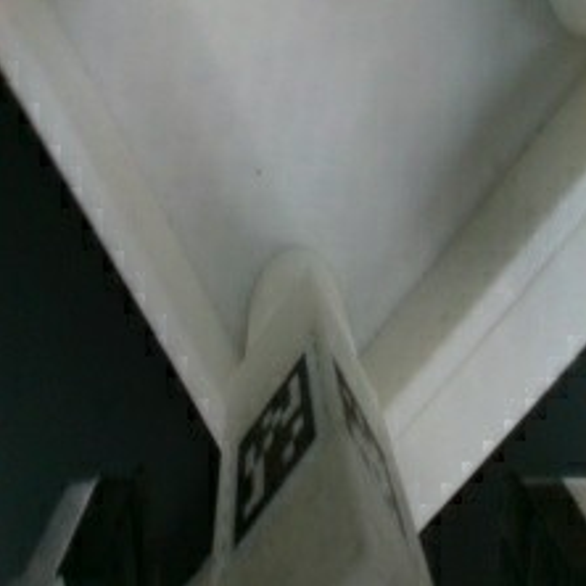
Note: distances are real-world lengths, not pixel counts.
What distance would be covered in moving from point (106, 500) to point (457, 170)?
117mm

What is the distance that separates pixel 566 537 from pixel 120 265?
10.4 cm

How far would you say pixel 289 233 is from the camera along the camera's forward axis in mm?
140

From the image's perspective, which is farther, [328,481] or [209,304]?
[209,304]

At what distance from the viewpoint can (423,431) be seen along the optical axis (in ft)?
0.416

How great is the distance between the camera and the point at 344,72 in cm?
13.1

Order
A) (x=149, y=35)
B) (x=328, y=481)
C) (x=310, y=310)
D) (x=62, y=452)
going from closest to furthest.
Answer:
(x=328, y=481) < (x=310, y=310) < (x=149, y=35) < (x=62, y=452)

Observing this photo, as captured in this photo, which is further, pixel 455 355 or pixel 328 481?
pixel 455 355

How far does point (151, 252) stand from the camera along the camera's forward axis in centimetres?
11.7

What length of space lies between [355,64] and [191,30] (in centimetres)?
5.0

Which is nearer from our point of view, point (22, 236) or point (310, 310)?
point (310, 310)

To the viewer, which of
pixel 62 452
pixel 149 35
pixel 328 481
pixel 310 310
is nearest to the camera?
pixel 328 481

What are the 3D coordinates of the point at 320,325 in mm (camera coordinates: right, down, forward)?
(6, 4, 97)

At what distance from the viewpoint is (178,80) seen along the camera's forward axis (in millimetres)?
128

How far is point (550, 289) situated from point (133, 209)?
11.9 cm

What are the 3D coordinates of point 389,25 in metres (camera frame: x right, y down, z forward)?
(0.030, -0.047, 0.129)

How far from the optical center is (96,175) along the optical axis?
10.7 cm

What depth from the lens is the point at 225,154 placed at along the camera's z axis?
0.133 meters

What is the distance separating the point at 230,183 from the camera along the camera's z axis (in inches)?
5.32

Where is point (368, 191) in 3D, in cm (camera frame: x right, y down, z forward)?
(2.5, -1.9, 13.9)

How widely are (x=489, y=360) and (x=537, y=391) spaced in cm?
1.7

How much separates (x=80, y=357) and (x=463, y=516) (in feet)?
0.486

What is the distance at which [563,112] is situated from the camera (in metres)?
0.134
